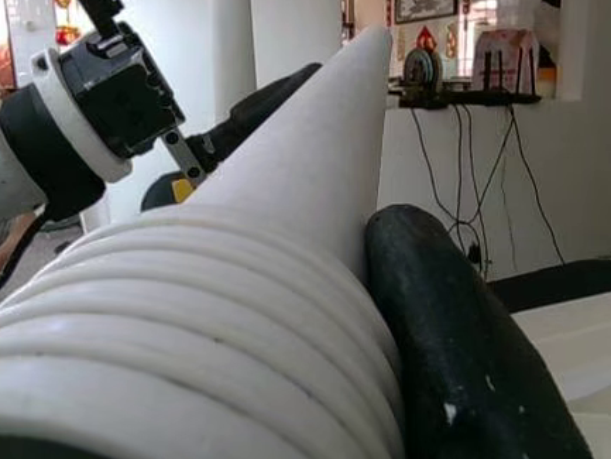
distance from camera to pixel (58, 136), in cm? 21.9 cm
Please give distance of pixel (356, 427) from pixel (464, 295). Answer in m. 0.021 m
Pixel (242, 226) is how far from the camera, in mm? 63 mm
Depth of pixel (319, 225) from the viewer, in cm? 7.9 cm
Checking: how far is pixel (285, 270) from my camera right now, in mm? 61 mm
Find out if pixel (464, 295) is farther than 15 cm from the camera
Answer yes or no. no
